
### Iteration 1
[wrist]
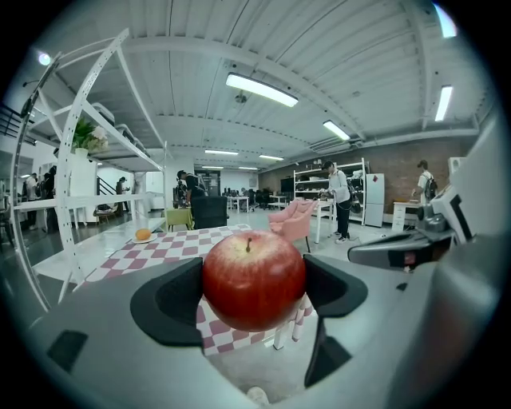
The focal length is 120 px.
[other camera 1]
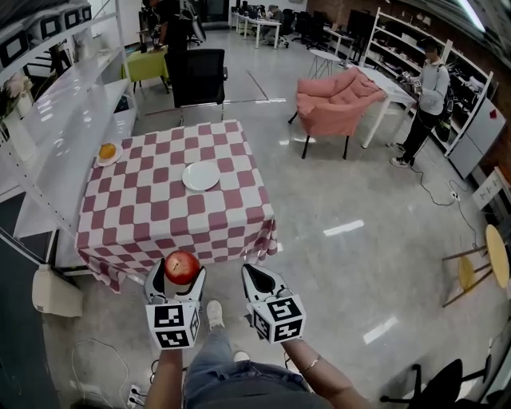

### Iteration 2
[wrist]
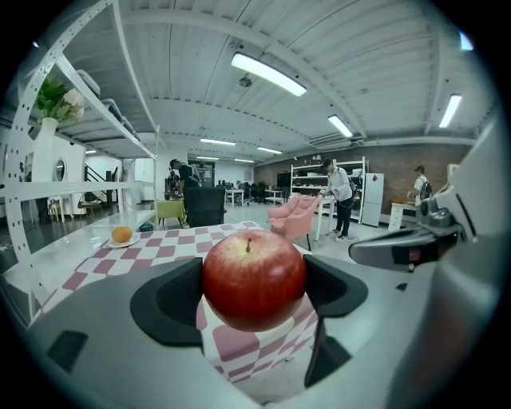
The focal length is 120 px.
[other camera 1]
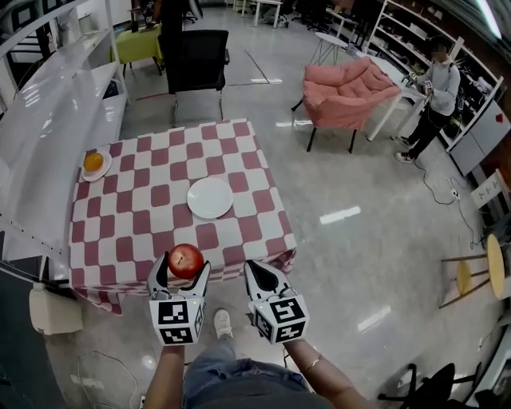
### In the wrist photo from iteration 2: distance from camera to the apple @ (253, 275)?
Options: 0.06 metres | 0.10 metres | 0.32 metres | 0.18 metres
0.06 metres

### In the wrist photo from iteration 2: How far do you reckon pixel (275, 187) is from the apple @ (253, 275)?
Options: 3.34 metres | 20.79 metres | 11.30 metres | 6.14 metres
6.14 metres

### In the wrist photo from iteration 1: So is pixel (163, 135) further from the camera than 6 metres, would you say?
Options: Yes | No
No

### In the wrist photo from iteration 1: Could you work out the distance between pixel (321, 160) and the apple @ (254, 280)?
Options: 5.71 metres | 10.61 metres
5.71 metres

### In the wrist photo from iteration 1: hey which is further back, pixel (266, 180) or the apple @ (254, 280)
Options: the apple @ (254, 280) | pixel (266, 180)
pixel (266, 180)

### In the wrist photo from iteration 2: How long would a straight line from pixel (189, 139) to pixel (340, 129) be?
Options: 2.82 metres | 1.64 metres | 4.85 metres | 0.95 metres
4.85 metres

